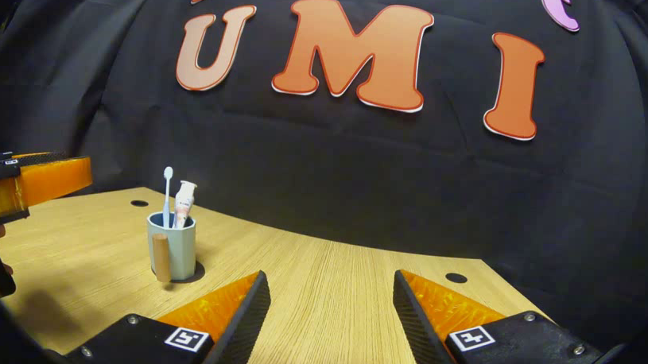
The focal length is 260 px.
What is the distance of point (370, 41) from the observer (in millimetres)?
516

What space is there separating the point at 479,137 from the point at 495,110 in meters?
0.090

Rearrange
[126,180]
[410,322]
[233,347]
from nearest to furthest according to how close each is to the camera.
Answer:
1. [233,347]
2. [410,322]
3. [126,180]

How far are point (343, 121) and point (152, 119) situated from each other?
0.636 meters

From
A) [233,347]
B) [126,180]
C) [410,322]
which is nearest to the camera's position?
[233,347]

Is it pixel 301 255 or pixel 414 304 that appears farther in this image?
pixel 301 255

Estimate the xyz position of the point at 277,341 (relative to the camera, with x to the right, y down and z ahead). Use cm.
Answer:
(-6.0, 23.5, 26.5)

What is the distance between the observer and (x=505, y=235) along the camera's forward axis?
20.87 inches

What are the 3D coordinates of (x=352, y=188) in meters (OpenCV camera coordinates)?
(0.069, 0.019, 0.613)

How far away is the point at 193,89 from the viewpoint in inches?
26.58

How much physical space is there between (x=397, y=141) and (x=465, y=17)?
16.97 inches

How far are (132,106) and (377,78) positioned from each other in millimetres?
785

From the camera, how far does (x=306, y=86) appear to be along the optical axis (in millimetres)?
582

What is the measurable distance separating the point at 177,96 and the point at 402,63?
2.290ft

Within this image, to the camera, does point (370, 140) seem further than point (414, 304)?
Yes

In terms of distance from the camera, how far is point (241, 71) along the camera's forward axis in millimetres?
621

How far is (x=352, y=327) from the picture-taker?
31.9 centimetres

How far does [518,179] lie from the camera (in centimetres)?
49.1

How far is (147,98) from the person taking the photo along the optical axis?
2.192 ft

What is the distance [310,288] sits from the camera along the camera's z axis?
1.358 ft

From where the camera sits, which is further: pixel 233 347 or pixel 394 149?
pixel 394 149

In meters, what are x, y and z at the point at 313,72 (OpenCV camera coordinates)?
(-0.026, -0.302, 0.569)

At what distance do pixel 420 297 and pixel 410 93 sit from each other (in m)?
0.526
